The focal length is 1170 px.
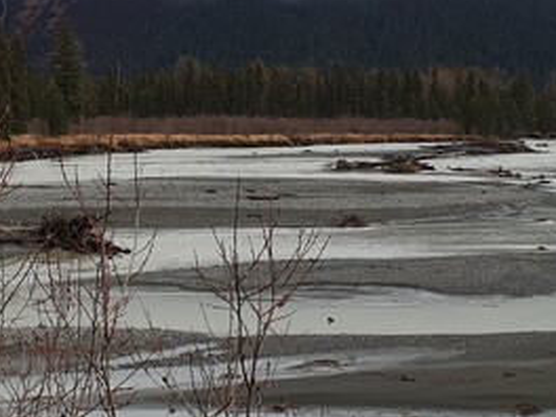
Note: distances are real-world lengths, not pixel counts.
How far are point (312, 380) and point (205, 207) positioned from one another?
24.1 meters

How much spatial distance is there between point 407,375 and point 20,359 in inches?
211

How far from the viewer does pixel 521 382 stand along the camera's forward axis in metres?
16.8

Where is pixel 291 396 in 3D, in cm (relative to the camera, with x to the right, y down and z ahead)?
(14, 235, 1503)

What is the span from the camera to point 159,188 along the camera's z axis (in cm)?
4690

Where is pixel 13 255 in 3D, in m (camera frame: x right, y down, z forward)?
(-6.15, 1.12, 26.85)

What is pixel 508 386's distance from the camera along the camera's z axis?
1646 cm

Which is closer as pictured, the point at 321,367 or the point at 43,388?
the point at 43,388

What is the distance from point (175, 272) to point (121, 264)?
67.3 inches

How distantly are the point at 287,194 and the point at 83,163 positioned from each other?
78.4ft

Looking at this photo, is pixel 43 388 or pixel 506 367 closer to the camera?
pixel 43 388

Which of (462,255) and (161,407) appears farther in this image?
(462,255)

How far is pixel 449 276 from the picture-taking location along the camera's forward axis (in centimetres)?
2684

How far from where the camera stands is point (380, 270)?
27.2m

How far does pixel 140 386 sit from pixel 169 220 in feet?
69.9

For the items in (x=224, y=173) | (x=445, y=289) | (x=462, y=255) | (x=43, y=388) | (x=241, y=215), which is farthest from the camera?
(x=224, y=173)

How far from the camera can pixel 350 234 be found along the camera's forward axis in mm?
34451

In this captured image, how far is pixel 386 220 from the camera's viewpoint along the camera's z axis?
39590 mm

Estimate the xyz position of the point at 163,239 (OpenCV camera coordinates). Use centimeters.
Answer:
(-317, 84, 3221)

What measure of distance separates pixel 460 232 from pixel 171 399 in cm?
2317

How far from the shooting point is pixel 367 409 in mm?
14605

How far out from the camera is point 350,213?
133 ft

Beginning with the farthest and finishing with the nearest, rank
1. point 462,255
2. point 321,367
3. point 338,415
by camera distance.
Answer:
point 462,255 → point 321,367 → point 338,415
